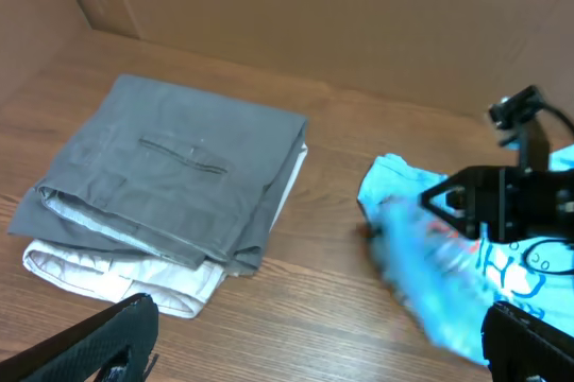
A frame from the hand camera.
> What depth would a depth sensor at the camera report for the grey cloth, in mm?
423 mm
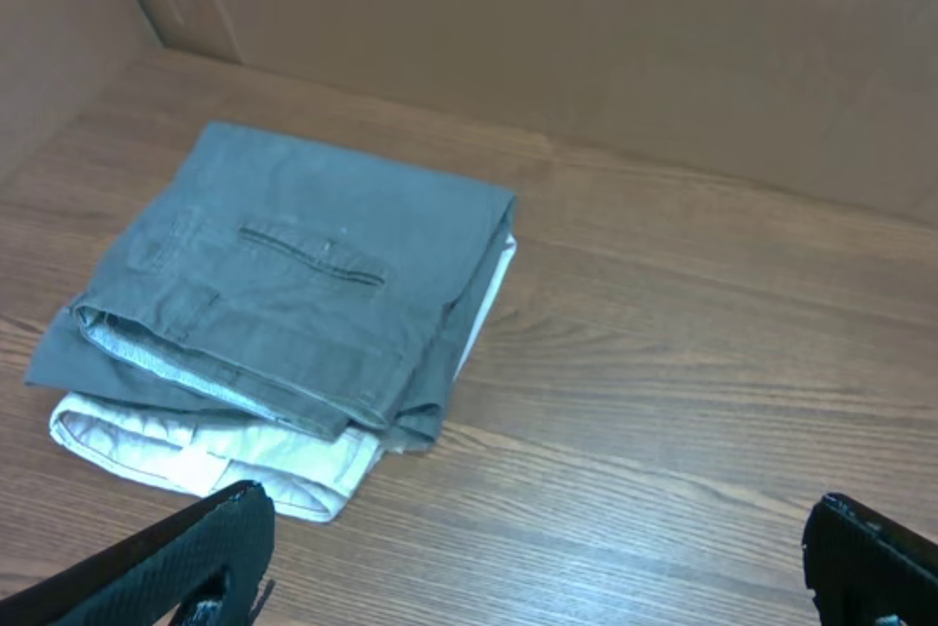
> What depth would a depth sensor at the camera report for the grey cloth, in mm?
421 mm
